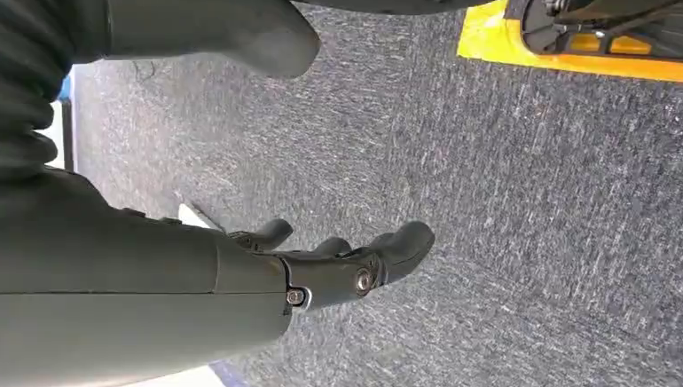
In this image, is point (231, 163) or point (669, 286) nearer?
point (669, 286)

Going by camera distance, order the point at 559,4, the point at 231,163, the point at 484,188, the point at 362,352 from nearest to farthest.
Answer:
the point at 559,4 → the point at 484,188 → the point at 362,352 → the point at 231,163

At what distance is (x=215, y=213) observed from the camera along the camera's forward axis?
3.424 ft

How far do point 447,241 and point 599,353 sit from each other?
22.3 cm

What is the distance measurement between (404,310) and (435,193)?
20.5 cm

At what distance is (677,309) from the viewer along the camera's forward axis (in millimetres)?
415

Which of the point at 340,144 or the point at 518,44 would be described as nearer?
the point at 518,44

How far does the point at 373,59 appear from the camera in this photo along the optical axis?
613 millimetres

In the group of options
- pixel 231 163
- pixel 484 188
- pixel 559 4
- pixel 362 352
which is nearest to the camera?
pixel 559 4

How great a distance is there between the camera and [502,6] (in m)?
0.476

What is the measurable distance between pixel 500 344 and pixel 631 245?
0.702 feet

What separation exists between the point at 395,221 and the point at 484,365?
248 millimetres

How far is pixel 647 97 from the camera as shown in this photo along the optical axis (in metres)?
0.400

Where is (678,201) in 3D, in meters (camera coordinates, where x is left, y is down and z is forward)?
(-0.342, 0.008, 0.398)

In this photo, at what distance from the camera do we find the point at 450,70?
0.535m

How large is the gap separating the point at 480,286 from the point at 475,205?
0.382 feet

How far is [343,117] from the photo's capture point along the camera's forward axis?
678mm

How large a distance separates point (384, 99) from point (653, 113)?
33.6 cm

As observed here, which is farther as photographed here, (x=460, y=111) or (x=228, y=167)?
(x=228, y=167)

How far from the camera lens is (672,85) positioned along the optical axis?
0.386 m

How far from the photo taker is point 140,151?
133.0 centimetres

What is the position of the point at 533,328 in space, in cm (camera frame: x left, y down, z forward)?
(-25.3, 17.8, 51.2)

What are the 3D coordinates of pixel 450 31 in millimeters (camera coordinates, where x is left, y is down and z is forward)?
(-148, -221, 525)
